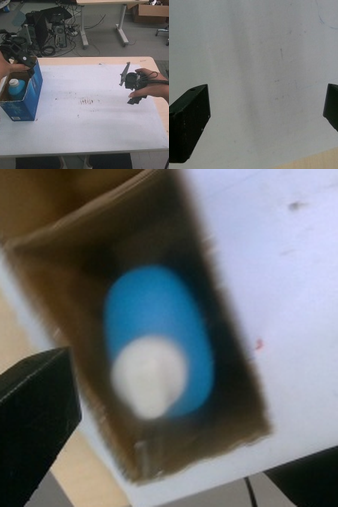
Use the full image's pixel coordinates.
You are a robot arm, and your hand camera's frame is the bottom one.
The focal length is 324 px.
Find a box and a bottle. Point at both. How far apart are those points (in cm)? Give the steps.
Box: at (58, 251), depth ~ 20.2 cm
Bottle: at (160, 318), depth ~ 16.6 cm
Offset across the image ~ 8.3 cm
Depth offset = 20.2 - 16.6 = 3.6 cm
Total distance = sqrt(offset across the image**2 + depth offset**2) = sqrt(8.3**2 + 3.6**2) = 9.0 cm
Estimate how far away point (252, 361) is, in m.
0.34
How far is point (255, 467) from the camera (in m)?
0.37
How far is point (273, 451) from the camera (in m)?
0.37
